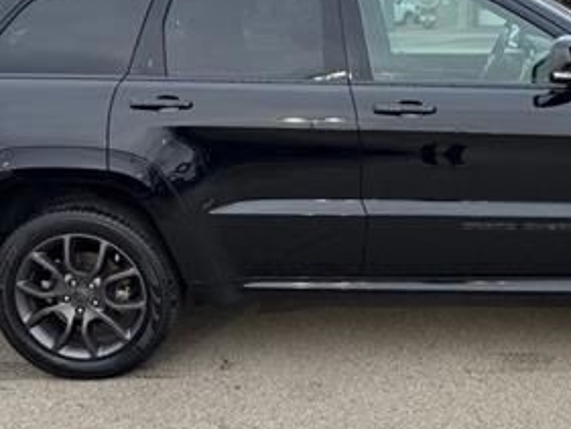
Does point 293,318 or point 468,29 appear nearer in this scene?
point 468,29

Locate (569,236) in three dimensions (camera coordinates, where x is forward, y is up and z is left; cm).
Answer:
(373, -9, -119)

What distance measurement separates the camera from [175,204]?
396 cm

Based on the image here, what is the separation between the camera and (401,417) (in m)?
3.63

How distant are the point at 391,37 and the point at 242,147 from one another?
2.61ft

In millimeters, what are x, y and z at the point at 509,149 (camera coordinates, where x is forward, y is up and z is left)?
(3688, 268, -920)

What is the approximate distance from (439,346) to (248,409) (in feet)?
3.34

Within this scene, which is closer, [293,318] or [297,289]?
[297,289]

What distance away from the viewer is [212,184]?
3926mm

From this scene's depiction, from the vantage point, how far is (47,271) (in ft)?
13.5

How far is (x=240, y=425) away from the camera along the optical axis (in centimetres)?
367

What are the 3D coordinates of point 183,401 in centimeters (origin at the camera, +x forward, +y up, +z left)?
(392, -78, 42)

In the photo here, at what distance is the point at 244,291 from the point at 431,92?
1202 mm

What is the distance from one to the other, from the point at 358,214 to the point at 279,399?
84 cm

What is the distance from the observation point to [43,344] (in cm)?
419

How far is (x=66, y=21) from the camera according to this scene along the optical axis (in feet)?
13.5

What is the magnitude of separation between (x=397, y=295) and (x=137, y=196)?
1.19 meters

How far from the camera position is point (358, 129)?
12.4 ft

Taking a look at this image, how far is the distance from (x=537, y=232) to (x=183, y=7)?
1.81 meters

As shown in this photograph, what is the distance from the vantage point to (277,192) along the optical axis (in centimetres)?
391
